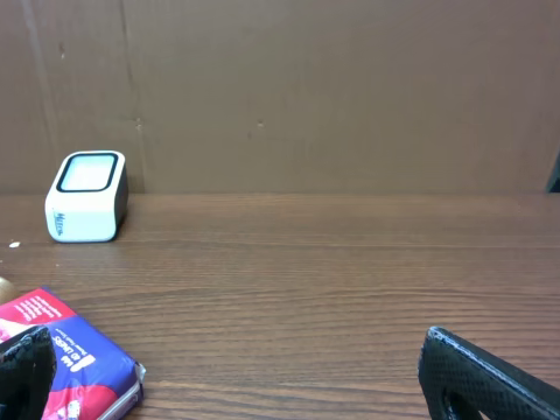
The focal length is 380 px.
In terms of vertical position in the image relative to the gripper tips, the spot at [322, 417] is further down.
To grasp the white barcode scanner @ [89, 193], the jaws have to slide left.
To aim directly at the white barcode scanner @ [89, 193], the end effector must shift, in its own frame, down.
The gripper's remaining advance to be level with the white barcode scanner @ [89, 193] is 15.2 inches.
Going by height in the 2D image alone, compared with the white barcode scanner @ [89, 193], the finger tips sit lower.
